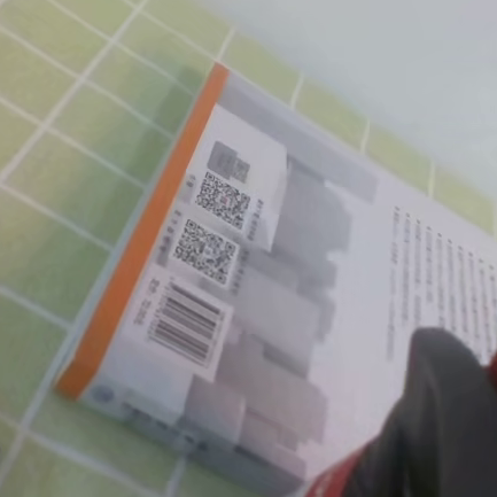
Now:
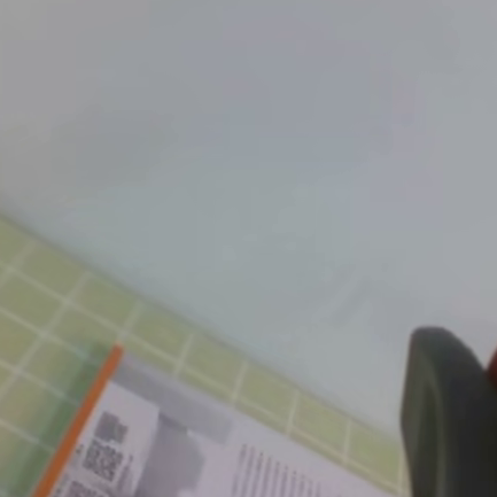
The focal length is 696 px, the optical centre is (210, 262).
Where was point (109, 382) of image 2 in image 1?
[218, 106]
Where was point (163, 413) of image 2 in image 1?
[292, 155]
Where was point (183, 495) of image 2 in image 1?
[333, 256]
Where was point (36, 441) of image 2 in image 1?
[120, 172]
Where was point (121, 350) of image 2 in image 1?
[226, 71]
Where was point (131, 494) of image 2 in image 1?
[268, 247]
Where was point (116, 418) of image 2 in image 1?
[233, 151]
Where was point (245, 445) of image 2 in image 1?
[397, 209]
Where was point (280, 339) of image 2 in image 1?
[422, 87]
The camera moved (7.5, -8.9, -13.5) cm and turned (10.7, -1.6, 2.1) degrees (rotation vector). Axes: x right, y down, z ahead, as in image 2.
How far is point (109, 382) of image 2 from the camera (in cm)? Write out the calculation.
In image 1: (218, 106)
Lens distortion: small
Without the rotation = (218, 106) rotated by (-10.7, 1.6, -2.1) degrees = (234, 238)
Shift in y = 238 - 382 = -144 px
Pixels from centre = 238 - 262 = -24 px
Depth = (focal length * move down - pixels from centre * move ahead) / shift = (696 * (-8.9) - (-24) * (-13.5)) / (-144) = (-6194.4 - 324) / (-144) = -6518.4 / (-144) = 45.3 cm
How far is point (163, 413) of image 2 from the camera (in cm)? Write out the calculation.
In image 1: (292, 155)
Lens distortion: small
Without the rotation = (292, 155) rotated by (-10.7, 1.6, -2.1) degrees = (309, 282)
Shift in x = 309 - 163 = 146 px
Pixels from centre = 309 - 210 = 99 px
Depth = (focal length * move right - pixels from centre * move ahead) / shift = (696 * 7.5 - 99 * (-13.5)) / 146 = (5220 - (-1336.5)) / 146 = 6556.5 / 146 = 44.9 cm
